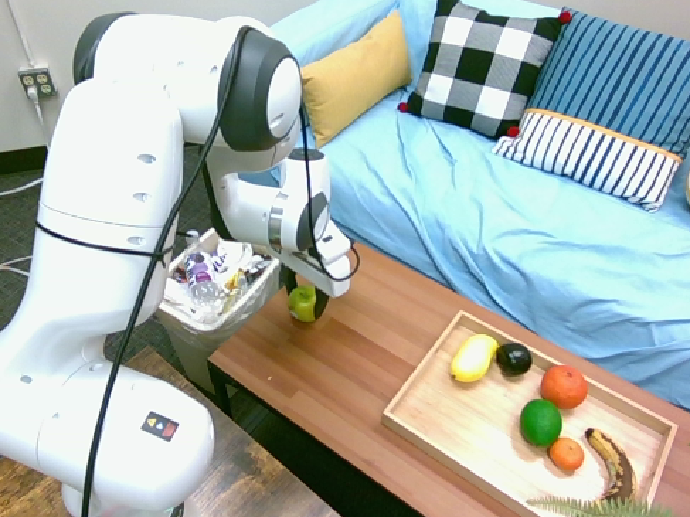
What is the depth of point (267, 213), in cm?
86.3
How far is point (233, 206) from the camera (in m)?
0.856
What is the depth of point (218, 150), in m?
0.723
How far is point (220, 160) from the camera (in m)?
0.734
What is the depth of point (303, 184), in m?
0.878
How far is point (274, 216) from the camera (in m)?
0.861
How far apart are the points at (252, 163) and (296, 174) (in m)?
0.200
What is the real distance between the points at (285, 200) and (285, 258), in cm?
23.6
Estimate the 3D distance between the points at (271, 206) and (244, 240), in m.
0.076
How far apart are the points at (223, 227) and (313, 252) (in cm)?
17.4
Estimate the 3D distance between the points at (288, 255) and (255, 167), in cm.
38.2
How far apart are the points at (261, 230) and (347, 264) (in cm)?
19.6
